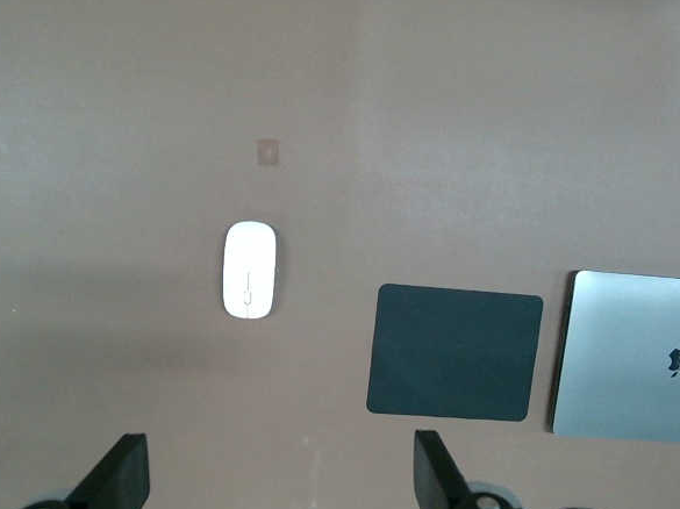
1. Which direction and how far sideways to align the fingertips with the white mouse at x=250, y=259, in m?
left: 0.060 metres
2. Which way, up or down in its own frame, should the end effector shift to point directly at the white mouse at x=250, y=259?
up
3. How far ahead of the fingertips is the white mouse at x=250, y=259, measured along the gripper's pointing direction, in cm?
~35.8 centimetres
